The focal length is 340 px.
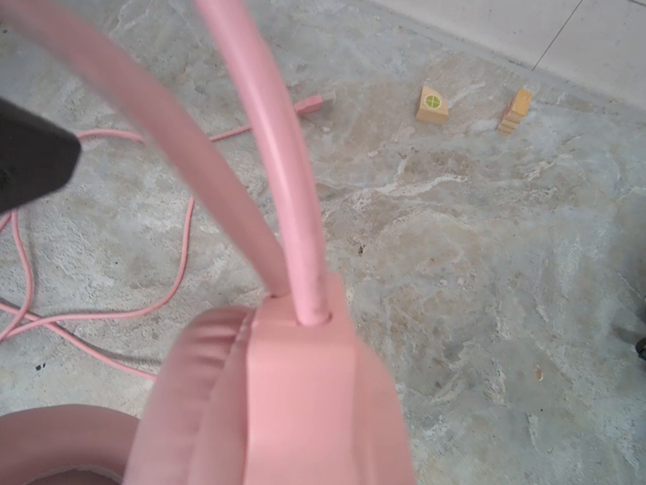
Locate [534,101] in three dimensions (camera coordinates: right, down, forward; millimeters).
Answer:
(233, -143, 400)

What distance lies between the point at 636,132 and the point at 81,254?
57.3 cm

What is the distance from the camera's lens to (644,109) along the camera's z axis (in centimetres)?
42.7

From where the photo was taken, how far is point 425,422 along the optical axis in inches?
10.44

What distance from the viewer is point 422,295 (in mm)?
304

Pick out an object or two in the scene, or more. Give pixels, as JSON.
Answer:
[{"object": "raised ear cup", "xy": [290, 417]}]

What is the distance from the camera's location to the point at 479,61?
1.369ft

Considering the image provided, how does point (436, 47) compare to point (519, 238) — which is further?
point (436, 47)

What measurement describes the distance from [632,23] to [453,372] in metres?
0.382

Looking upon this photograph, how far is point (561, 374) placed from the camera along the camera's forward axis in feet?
0.946

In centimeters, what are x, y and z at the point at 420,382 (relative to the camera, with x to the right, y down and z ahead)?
(7.9, 10.8, 27.6)

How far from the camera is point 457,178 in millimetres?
354

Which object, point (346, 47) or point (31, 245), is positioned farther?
point (346, 47)

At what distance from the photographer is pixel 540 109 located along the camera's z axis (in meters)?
0.396

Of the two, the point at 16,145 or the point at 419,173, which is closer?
the point at 16,145

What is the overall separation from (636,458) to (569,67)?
386mm

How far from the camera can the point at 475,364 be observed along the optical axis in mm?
285

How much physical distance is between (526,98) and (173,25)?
0.386 metres
